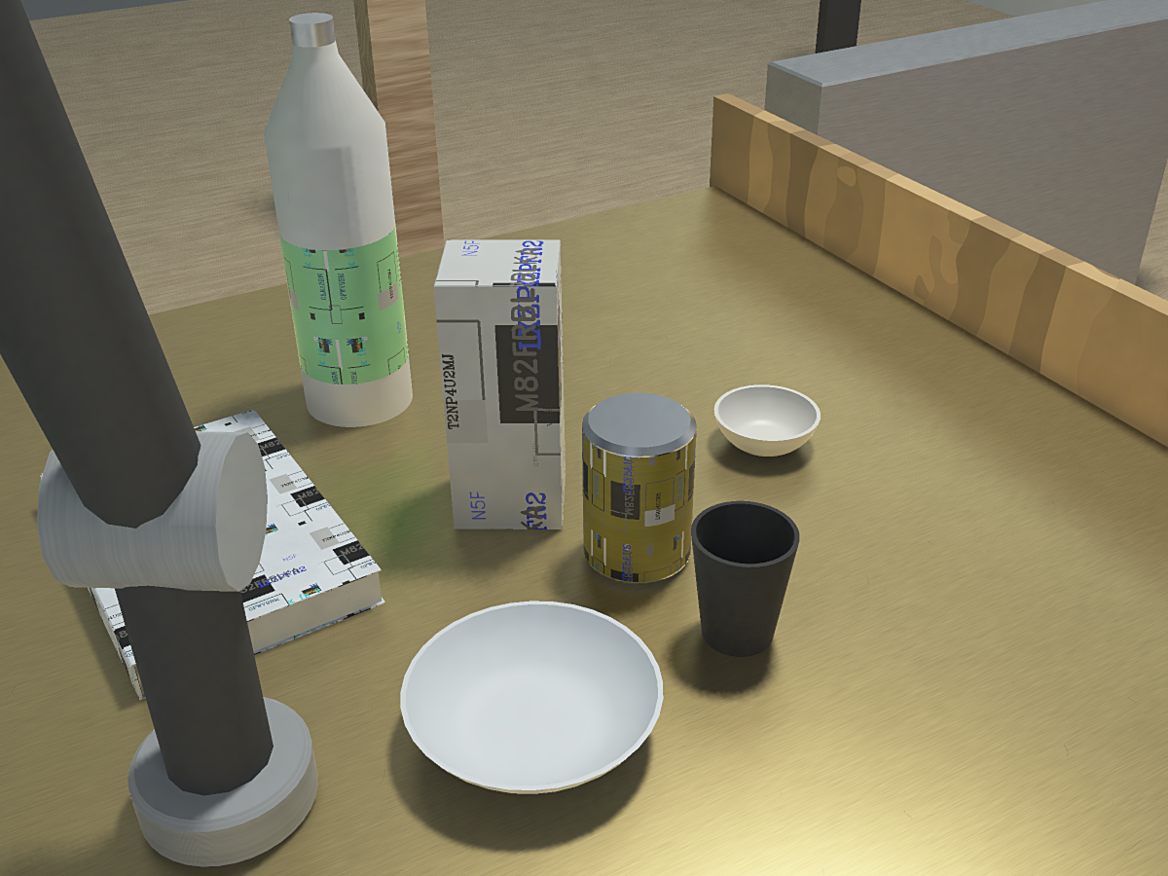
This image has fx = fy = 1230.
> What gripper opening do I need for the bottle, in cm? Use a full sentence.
To fit around the bottle, the fingers should spread 8.6cm.
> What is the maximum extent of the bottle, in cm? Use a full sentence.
The estimated length of the bottle is 31.6cm.
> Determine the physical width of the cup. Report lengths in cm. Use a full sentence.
The cup is approximately 5.5cm in width.
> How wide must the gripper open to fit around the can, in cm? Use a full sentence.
The can is approximately 7.1cm in width.
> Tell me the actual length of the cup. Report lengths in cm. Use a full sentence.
Measured end to end, the cup is approximately 9.6cm.
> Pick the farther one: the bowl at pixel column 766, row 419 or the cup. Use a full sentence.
Comparing how far the bowl at pixel column 766, row 419 and the cup are from the camera, the farther is the bowl.
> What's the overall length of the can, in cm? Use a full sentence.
Measured end to end, the can is approximately 12.7cm.
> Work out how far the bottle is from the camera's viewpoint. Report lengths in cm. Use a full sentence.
The camera depth at the bottle is 90.1cm.
